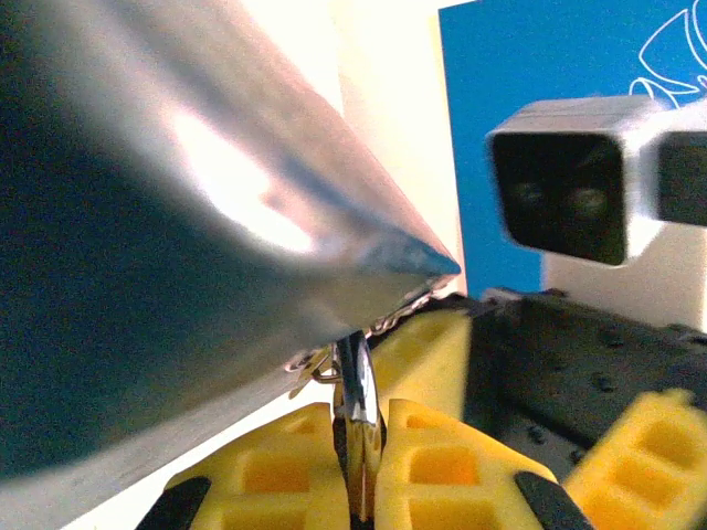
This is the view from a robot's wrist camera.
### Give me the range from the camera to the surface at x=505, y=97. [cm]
56 centimetres

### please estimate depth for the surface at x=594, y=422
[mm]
134 millimetres

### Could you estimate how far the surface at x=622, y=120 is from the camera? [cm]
11 centimetres

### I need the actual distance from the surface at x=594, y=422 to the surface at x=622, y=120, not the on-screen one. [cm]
9 centimetres

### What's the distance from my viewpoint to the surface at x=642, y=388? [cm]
12 centimetres

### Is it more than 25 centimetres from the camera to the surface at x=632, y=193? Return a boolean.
False

